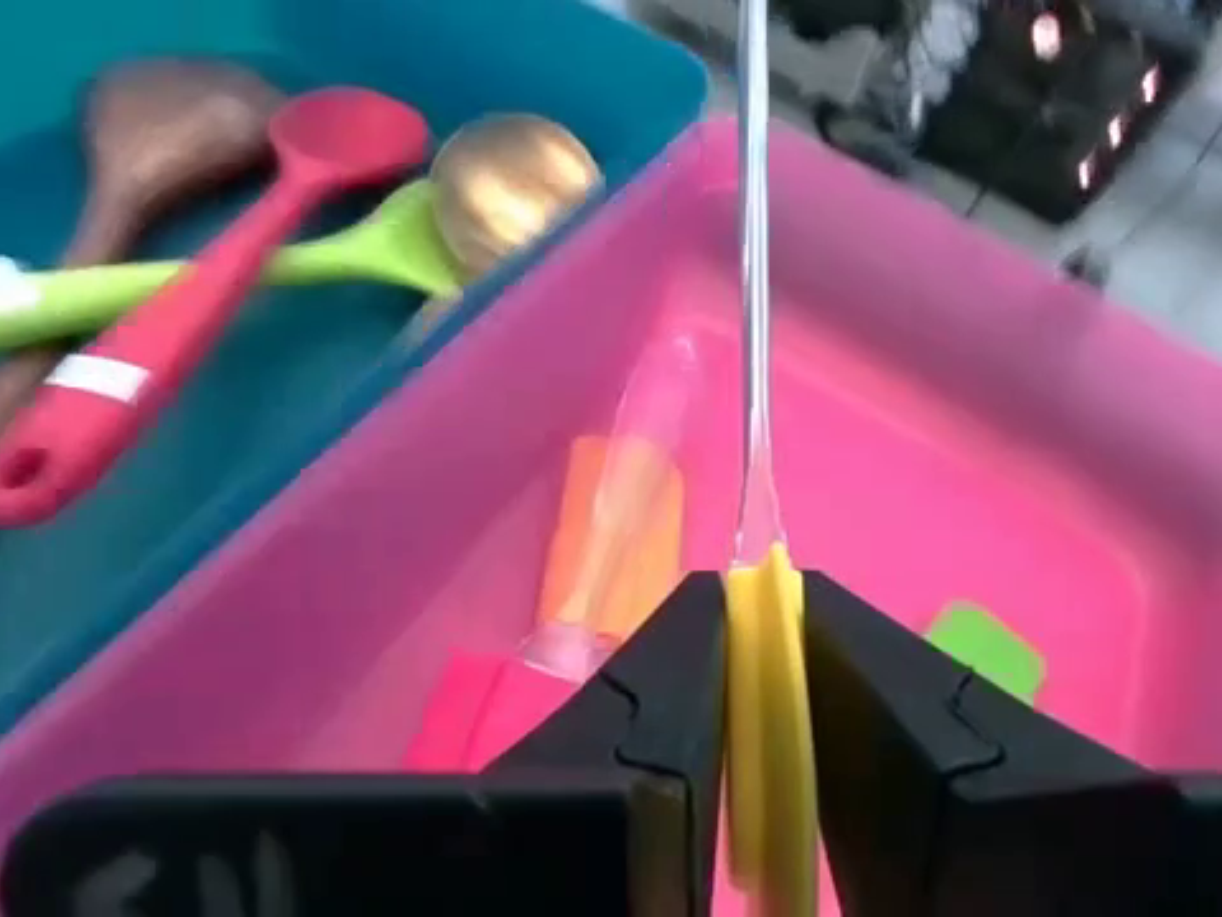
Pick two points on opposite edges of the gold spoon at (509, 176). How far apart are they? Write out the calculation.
True size ≈ 5.0 cm
Edge pixels: (437, 223), (574, 136)
Size in the image = sqrt((574 - 437)^2 + (223 - 136)^2) = 162 px
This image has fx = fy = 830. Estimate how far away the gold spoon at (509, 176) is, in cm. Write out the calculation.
Depth = focal length * true size / size in the image = 830 * 5.0 / 162 = 25.6 cm
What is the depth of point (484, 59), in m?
0.266
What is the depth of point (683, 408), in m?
0.239
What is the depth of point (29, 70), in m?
0.234
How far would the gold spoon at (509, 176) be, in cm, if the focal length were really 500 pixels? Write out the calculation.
Depth = focal length * true size / size in the image = 500 * 5.0 / 162 = 15.4 cm
